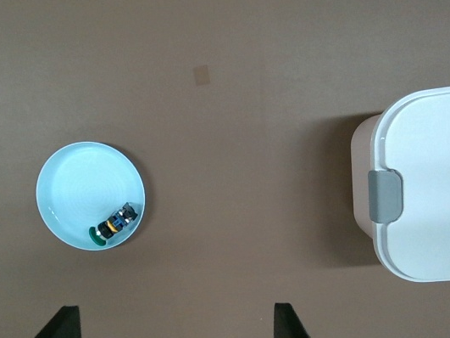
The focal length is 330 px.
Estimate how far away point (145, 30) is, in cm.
51.7
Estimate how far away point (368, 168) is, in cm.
41.1
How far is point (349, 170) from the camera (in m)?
0.536
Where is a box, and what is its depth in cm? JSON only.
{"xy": [426, 193], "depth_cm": 38.6}
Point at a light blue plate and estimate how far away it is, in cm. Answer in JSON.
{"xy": [80, 184], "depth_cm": 56.1}
